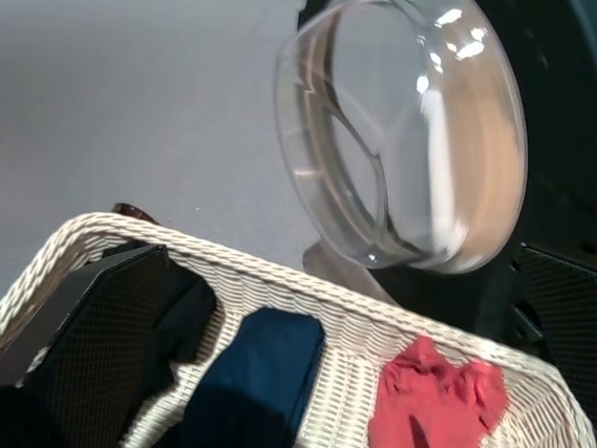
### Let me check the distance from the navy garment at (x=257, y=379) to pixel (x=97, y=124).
The estimated distance from pixel (x=97, y=124) to the navy garment at (x=257, y=379) is 99.4cm.

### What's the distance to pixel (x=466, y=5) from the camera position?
The depth of pixel (x=466, y=5) is 26.6cm.

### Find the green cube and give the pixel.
The camera can't see the green cube from here.

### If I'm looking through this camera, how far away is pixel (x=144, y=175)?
From where the picture was taken, pixel (x=144, y=175) is about 95.8cm away.

